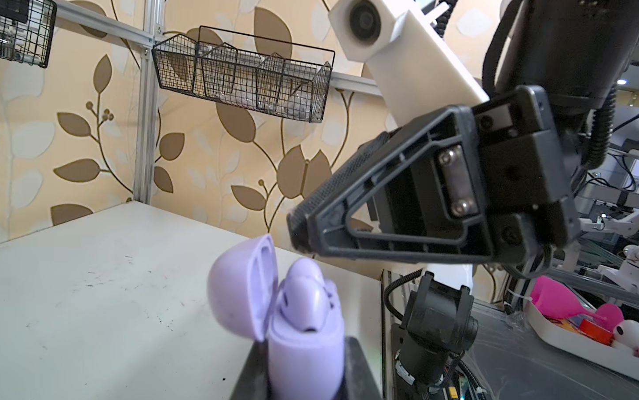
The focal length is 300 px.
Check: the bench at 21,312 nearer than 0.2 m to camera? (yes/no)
no
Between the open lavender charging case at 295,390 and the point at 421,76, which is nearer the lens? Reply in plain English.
The open lavender charging case at 295,390 is nearer.
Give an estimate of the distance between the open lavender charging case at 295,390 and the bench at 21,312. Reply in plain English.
I get 0.537 m.
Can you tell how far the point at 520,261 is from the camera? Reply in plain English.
Roughly 0.127 m from the viewpoint.
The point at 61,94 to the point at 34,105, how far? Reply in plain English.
roughly 0.056 m
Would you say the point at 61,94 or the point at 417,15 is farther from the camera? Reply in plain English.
The point at 61,94 sits farther back.
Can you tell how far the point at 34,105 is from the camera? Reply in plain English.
Around 0.540 m.
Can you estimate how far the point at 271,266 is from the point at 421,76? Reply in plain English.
roughly 0.116 m
